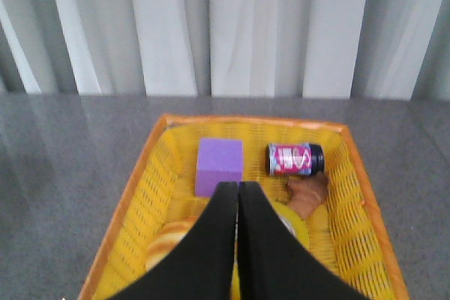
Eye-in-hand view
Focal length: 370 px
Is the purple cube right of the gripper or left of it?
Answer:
Left, I think.
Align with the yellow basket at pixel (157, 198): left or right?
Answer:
That's left.
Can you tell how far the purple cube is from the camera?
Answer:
About 490 millimeters from the camera.
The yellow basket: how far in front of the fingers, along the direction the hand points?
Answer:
About 311 millimeters.
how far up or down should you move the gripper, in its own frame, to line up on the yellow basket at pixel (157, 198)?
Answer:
It's 192 millimeters down in the gripper's frame.
